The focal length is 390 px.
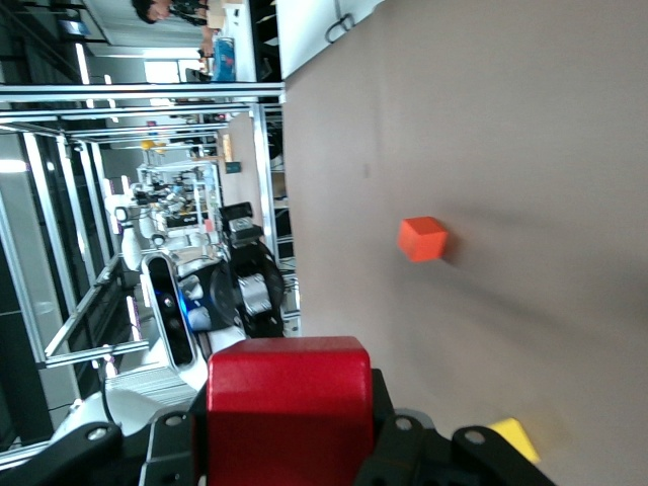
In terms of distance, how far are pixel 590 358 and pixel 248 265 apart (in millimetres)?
348

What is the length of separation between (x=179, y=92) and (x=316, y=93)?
46.3cm

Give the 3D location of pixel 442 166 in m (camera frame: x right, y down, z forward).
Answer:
(0.168, -0.113, 0.566)

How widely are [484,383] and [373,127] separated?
0.488 m

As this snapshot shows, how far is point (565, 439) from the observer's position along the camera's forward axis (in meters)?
0.428

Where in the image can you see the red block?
[290, 405]

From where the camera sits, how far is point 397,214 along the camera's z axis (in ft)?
2.339

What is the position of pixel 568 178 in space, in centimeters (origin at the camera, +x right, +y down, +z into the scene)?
(23.7, -6.5, 38.1)

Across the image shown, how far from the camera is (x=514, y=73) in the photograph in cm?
42.3

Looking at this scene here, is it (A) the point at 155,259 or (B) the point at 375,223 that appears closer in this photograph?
(A) the point at 155,259

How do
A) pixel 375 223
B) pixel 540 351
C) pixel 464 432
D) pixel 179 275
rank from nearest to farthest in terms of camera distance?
pixel 464 432, pixel 179 275, pixel 540 351, pixel 375 223

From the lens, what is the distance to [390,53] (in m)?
0.658

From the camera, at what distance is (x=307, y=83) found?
1.091m

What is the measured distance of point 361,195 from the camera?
2.781 ft

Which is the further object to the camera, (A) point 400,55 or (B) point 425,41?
(A) point 400,55

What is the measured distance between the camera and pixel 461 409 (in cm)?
60.9

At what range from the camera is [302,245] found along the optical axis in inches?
55.03

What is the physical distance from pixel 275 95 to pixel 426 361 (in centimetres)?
100.0

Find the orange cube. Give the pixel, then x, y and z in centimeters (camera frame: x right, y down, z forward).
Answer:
(422,239), at (14.0, -0.8, 57.2)
